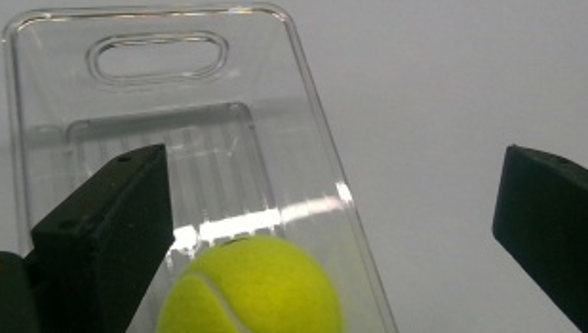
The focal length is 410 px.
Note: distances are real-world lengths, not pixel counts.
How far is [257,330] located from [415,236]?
12.6cm

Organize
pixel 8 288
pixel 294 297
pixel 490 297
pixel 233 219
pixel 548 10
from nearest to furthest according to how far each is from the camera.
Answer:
pixel 8 288 → pixel 294 297 → pixel 233 219 → pixel 490 297 → pixel 548 10

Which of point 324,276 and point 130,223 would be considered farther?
point 324,276

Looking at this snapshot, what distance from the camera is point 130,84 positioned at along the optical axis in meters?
0.216

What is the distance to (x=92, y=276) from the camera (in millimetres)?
67

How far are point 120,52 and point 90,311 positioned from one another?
0.608ft

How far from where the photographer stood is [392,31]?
28.3cm

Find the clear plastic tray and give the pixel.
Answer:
[164, 56]

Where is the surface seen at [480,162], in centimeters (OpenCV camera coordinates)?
(11.8, -0.2, 26.1)

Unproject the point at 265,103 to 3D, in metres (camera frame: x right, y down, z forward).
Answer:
(-0.016, -0.036, 0.235)

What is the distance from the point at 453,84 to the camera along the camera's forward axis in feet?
0.916

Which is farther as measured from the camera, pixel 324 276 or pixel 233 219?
pixel 233 219

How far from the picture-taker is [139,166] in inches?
3.44

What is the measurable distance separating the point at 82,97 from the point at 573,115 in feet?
1.067

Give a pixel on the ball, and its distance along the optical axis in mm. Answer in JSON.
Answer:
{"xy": [250, 313], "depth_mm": 134}

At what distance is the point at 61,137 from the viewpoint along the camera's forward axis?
0.197 metres

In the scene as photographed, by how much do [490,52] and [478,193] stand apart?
0.116 m

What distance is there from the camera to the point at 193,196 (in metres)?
0.205

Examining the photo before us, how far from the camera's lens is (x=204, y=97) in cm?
22.5
